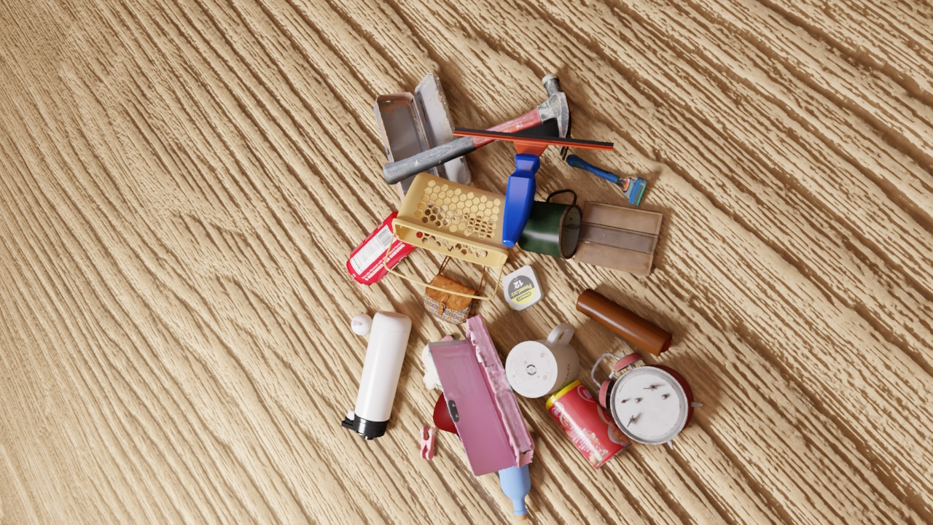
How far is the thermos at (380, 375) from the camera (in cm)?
120.7
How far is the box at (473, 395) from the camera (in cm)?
104.4
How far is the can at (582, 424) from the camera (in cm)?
100.5
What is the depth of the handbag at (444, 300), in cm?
114.3
